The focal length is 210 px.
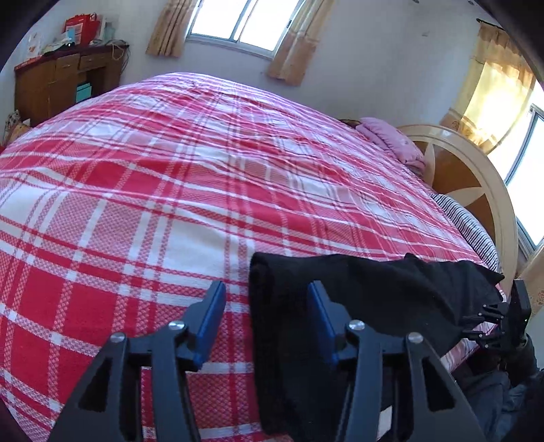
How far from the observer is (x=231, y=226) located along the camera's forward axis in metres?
0.175

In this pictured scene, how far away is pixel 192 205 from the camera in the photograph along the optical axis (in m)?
0.166

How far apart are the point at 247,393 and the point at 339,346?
69 mm

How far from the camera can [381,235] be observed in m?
0.302

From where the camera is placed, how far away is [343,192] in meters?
0.348

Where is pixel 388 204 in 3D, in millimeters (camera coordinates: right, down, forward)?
(293, -65, 431)

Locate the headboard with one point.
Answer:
[476,190]

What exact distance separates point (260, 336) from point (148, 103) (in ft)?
1.411

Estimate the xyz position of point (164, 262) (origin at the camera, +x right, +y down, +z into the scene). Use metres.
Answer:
(-0.067, 0.020, 0.124)

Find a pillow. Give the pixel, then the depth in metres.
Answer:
[390,139], 1.190 metres

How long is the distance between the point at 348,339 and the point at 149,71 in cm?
252.0

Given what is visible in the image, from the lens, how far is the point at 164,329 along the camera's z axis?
72mm

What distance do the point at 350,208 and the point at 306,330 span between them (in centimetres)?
24.4

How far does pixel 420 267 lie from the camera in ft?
0.777

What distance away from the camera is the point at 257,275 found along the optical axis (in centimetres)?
14.4

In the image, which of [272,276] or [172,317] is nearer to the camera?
[172,317]

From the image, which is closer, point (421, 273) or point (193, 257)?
point (193, 257)

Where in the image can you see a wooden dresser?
(64, 81)

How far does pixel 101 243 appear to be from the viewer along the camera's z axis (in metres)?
0.106

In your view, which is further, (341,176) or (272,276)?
(341,176)

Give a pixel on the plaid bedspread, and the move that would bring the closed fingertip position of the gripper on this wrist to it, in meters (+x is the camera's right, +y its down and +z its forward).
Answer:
(169, 190), offset (-0.087, -0.073, 0.043)
